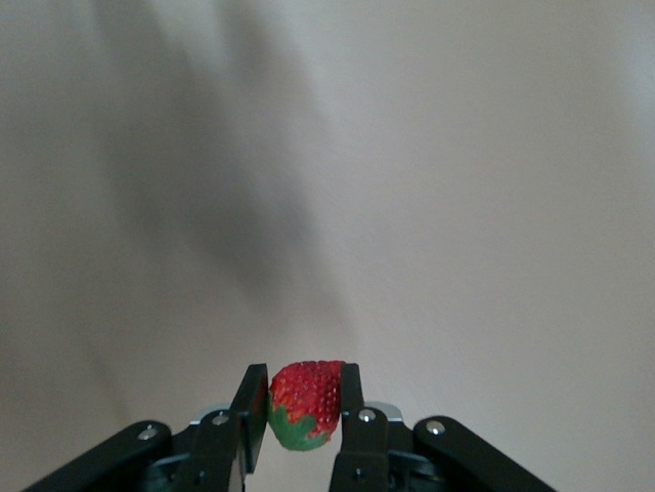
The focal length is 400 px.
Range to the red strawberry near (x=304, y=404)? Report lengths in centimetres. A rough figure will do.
Looks like 14 centimetres.
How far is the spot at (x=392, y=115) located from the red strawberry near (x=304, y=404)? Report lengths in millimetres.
Roughly 212 millimetres.
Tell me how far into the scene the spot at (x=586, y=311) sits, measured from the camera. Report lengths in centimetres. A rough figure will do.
It's 26 centimetres away.
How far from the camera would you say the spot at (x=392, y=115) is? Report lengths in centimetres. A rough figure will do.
The camera is 28 centimetres from the spot at (x=392, y=115).
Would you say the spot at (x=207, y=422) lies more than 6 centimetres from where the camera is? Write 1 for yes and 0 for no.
1
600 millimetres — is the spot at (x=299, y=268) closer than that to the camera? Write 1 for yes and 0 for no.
1
